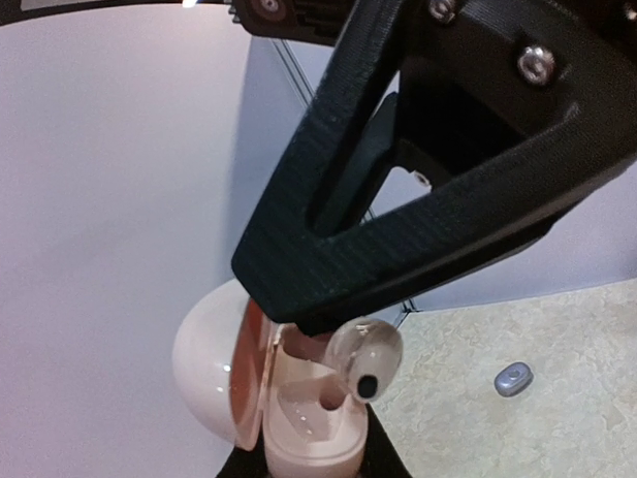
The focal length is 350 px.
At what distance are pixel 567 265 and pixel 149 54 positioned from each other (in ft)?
3.187

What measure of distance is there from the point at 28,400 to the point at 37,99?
1.527 ft

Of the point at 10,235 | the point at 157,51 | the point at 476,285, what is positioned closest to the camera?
the point at 10,235

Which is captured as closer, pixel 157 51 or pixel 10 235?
pixel 10 235

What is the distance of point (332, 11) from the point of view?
10.5cm

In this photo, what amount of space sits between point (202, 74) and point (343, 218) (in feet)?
2.381

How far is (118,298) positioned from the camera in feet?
1.552

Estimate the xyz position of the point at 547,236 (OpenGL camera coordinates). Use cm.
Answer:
(48.8, 0.3, -64.0)

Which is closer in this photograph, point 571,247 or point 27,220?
point 27,220

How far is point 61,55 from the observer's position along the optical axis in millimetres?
445

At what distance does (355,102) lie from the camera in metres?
0.057

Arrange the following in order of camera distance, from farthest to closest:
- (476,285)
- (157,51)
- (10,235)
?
1. (476,285)
2. (157,51)
3. (10,235)

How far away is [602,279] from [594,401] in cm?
35.4

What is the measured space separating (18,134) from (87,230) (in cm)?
19.9

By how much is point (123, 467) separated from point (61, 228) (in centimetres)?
37.9

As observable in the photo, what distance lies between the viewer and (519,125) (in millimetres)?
58

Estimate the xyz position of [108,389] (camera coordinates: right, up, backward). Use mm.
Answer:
(-313, -228, -429)

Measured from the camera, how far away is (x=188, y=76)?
63.2cm

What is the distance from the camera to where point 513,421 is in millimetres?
405

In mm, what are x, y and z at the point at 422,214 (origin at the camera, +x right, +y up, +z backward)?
(16, 4, -53)

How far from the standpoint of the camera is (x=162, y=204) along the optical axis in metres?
0.555

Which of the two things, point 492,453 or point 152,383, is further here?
point 152,383

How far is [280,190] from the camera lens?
0.201 ft
